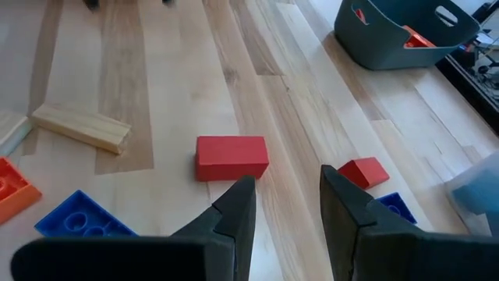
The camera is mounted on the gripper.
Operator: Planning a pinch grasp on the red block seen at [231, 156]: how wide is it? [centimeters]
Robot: approx. 3.8 centimeters
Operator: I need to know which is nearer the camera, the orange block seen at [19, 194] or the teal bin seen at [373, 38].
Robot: the orange block
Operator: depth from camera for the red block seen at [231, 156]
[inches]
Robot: approx. 8.4 inches
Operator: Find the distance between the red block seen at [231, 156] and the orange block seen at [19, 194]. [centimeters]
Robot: approx. 14.7 centimeters
